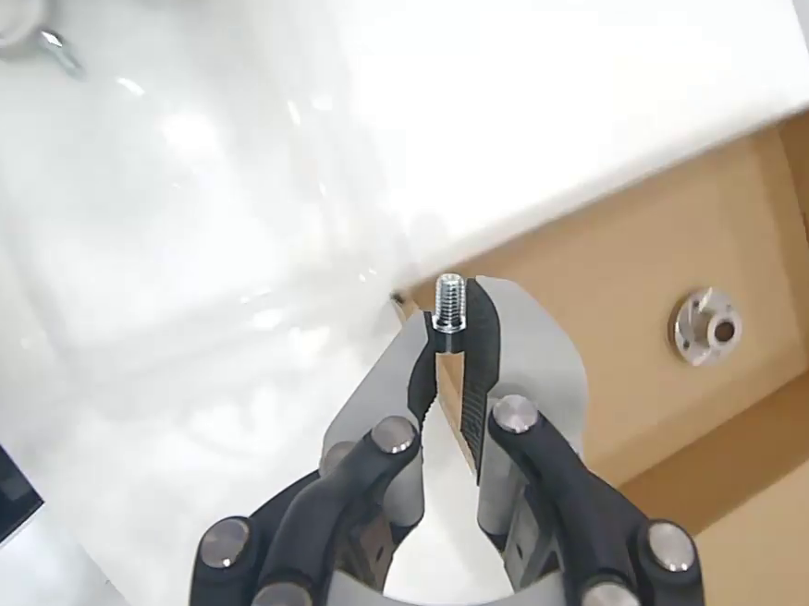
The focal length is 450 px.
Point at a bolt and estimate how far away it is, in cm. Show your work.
Pixel: (450, 312)
Opposite edges: (448, 273), (448, 333)
Size in the image = 333 - 273 = 60 px
Real size ≈ 1.6 cm
Depth = focal length × real size / size in the image = 450 × 1.6 / 60 = 12.0 cm
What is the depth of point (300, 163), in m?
0.251
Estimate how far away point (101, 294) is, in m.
0.234
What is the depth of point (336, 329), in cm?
26.6
